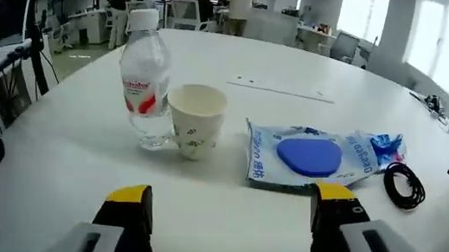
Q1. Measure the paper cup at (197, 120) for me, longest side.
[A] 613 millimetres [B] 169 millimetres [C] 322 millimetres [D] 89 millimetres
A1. [D] 89 millimetres

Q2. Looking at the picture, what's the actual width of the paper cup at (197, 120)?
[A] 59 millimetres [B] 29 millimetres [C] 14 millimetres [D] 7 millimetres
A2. [A] 59 millimetres

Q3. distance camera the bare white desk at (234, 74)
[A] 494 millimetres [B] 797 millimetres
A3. [A] 494 millimetres

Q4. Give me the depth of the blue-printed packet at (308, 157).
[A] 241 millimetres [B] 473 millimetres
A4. [A] 241 millimetres

